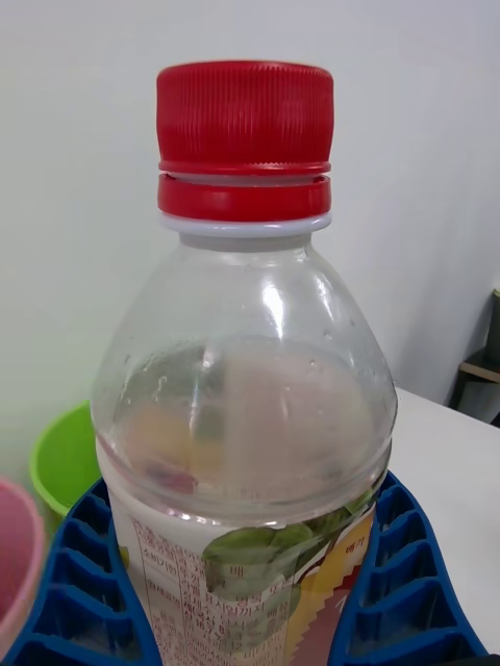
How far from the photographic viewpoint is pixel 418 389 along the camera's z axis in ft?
3.77

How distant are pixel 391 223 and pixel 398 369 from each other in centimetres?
39.7

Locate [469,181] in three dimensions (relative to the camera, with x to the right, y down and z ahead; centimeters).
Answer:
(51.9, -36.1, 95.4)

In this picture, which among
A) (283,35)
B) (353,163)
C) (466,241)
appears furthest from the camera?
(466,241)

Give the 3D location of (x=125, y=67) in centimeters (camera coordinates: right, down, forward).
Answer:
(-10.5, -22.8, 34.5)

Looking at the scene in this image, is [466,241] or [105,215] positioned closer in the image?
[105,215]

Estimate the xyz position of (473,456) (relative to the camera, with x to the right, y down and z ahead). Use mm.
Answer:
(383, 207, 692)

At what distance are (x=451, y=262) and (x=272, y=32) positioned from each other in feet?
2.58

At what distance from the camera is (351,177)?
61.1 centimetres

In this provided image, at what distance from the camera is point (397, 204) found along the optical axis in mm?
738

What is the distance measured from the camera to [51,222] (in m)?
0.34

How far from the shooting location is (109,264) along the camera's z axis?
1.256ft

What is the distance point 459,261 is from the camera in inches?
42.25

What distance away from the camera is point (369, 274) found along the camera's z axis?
0.74 meters

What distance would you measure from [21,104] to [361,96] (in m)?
0.46

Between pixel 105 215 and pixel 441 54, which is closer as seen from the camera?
pixel 105 215

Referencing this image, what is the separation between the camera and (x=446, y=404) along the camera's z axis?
142.5 centimetres

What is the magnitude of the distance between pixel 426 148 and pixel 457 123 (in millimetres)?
131

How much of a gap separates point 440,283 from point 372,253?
394 millimetres

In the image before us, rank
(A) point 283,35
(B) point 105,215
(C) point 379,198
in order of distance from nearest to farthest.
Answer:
1. (B) point 105,215
2. (A) point 283,35
3. (C) point 379,198

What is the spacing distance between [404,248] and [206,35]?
1.847 ft

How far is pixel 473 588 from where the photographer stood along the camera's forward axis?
457 millimetres

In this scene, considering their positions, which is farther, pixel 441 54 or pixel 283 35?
pixel 441 54
